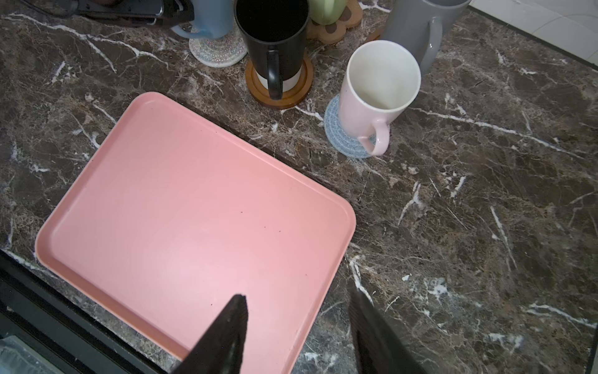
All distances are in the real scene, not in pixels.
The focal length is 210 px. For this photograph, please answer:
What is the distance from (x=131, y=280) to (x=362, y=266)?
1.043 feet

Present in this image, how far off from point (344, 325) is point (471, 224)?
22.9 cm

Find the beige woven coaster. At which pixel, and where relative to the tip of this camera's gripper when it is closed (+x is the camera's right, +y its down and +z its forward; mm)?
[216, 51], offset (-136, -258, 252)

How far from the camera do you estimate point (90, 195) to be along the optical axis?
11.99 inches

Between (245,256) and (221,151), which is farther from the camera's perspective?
(221,151)

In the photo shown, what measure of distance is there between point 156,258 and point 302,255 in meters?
0.203

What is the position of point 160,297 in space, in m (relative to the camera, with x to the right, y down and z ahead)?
(-0.187, 0.141, 0.282)

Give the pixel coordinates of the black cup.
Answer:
(272,42)

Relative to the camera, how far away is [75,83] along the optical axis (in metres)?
0.339

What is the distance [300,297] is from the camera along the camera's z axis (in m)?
0.284

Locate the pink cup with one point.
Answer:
(372, 97)

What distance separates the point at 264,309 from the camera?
28.0cm

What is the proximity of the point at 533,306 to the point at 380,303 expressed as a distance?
0.213 meters

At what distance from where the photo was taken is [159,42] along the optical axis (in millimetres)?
356

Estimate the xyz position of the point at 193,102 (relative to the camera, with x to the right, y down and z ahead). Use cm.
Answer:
(-17.0, -12.6, 33.7)

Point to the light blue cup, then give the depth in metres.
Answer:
[211, 16], 0.270 metres

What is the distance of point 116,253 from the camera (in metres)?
0.291

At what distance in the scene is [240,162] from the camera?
31.6cm

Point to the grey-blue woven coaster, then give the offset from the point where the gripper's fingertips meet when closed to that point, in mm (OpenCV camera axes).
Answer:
(336, 136), offset (59, -122, 230)

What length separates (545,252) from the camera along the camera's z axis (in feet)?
0.990

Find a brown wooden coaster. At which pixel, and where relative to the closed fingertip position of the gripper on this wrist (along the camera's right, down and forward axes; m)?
(291,97), offset (-0.011, -0.180, 0.234)

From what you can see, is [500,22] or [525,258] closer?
[525,258]

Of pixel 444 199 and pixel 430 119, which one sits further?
pixel 430 119
